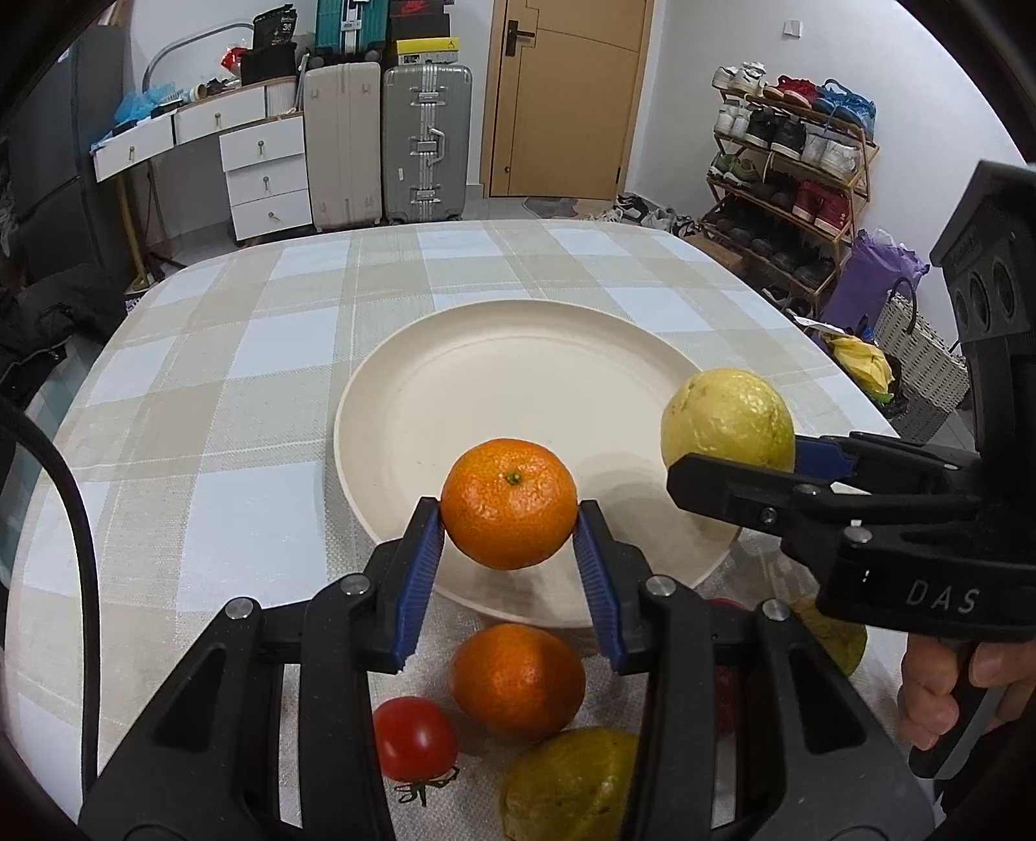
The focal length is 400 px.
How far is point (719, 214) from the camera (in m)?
1.700
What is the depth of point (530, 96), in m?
2.248
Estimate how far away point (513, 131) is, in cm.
243.3
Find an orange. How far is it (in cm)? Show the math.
Pixel: (509, 495)
Edges: (441, 504), (577, 504)
Size in pixels = 577 − 441 = 136 px
Physical size ≈ 4.1 cm
Depth = focal length × physical size ÷ size in pixels = 400 × 4.1 ÷ 136 = 12.1 cm
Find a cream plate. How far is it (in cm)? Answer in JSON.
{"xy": [566, 378], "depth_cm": 26.8}
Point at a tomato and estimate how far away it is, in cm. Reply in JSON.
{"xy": [415, 737], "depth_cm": 9.6}
